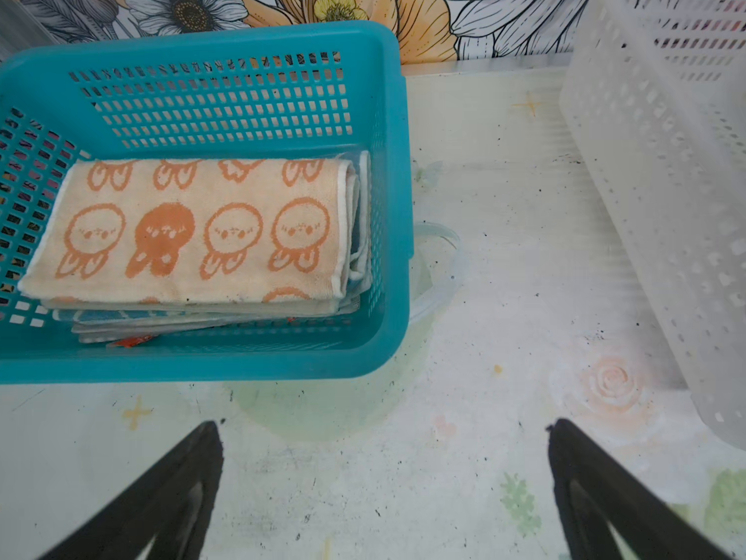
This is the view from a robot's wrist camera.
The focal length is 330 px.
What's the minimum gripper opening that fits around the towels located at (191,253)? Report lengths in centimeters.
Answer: 12.5
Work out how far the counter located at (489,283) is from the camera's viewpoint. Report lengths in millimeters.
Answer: 295
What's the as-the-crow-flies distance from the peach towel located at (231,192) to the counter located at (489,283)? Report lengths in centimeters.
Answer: 23.6
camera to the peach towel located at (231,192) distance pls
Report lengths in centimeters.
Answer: 28.9
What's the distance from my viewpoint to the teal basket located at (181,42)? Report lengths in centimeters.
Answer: 28.6
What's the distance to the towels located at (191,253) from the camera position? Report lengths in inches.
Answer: 10.8
